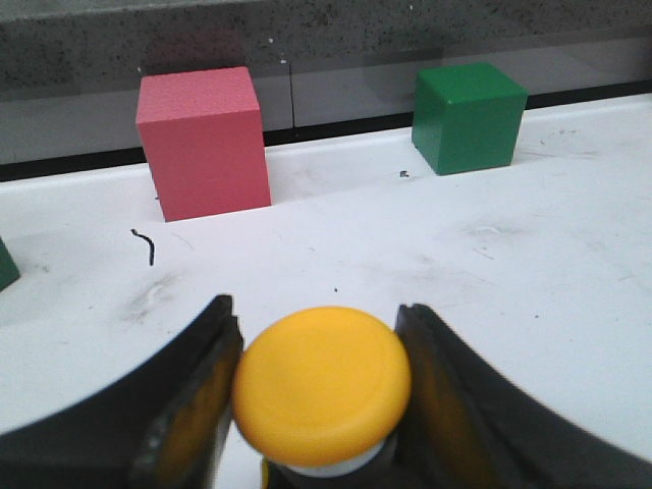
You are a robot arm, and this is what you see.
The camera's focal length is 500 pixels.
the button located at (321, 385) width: 1.4 in
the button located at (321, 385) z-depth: 3.8 in
